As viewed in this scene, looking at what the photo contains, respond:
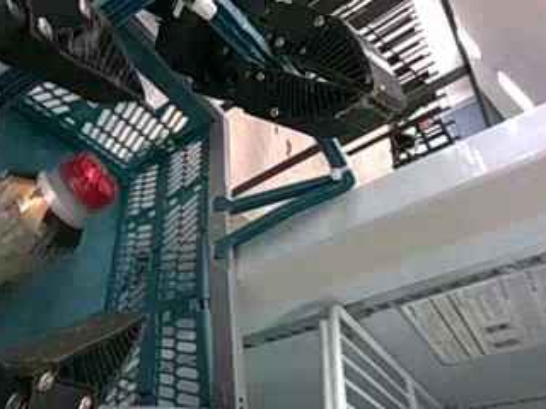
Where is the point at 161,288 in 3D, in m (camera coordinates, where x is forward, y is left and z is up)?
(0.312, 0.094, -0.071)

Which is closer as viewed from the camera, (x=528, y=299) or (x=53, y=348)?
(x=53, y=348)

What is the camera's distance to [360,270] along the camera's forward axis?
281mm

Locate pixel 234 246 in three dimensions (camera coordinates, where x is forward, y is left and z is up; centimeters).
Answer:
(30.7, 3.2, -3.4)

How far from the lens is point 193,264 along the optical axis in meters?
0.305

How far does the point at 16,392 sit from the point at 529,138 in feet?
0.861

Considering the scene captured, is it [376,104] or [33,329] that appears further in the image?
[33,329]

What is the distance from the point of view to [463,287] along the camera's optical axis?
0.938 ft

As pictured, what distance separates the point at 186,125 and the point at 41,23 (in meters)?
0.278

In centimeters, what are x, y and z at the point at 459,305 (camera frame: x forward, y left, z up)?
(30.3, -15.4, -8.4)

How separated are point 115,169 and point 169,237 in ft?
0.410

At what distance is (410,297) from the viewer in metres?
0.299

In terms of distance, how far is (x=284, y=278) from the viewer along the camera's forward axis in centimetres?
29.4

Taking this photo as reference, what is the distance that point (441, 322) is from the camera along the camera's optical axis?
0.323m

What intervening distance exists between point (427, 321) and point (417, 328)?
0.013 meters

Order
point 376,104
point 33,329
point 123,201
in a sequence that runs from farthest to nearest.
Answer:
point 123,201
point 33,329
point 376,104

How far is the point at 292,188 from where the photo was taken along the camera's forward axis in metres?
0.290

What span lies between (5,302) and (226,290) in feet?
0.529

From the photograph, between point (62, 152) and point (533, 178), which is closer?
point (533, 178)

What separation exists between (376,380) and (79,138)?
0.358 metres

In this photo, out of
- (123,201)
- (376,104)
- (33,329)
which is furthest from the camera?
(123,201)

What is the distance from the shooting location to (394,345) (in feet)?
1.155

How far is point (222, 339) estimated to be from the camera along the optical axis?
25.9cm
